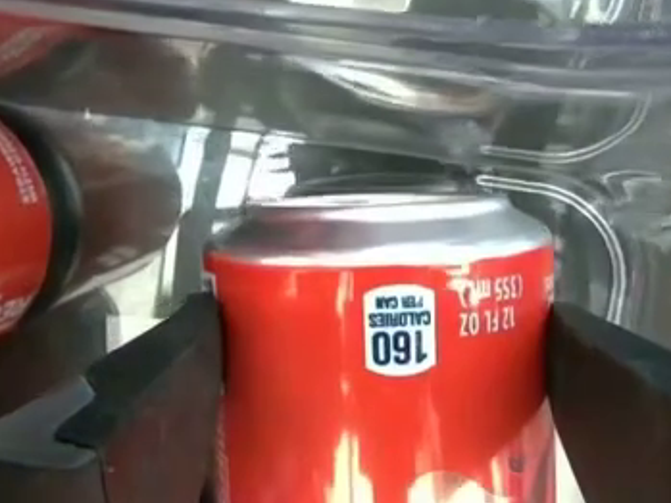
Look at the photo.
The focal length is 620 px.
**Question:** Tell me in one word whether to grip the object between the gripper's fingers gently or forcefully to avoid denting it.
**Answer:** Gently

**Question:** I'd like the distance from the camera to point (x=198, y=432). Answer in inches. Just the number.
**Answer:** 3.4

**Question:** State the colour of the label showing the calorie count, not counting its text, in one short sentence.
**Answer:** The label is white.

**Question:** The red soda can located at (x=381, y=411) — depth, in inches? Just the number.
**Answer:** 3.4

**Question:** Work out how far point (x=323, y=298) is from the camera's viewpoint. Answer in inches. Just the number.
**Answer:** 3.3

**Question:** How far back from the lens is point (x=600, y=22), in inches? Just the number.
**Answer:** 4.8

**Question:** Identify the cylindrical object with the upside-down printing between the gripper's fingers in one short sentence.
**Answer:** It is a drink can.

